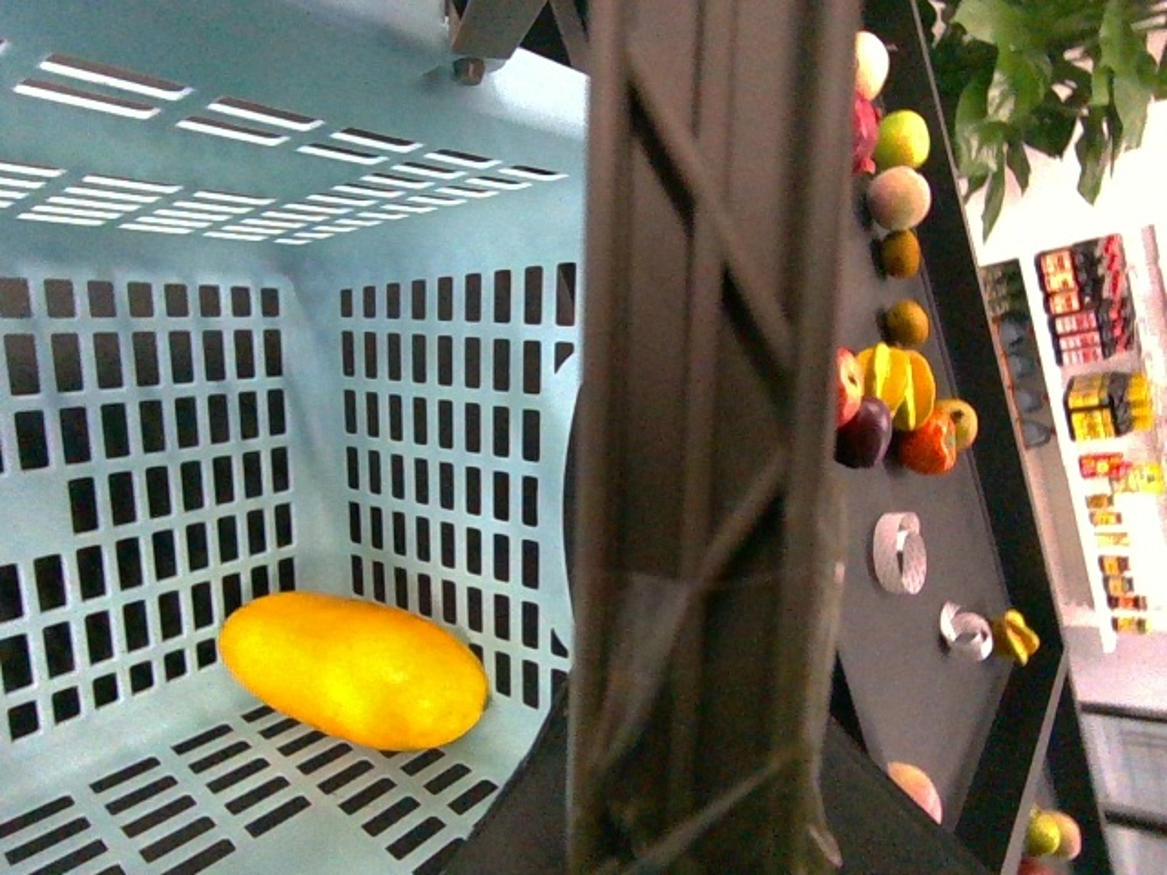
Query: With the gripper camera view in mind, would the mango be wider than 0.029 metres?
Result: yes
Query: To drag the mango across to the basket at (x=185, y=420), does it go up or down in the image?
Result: up
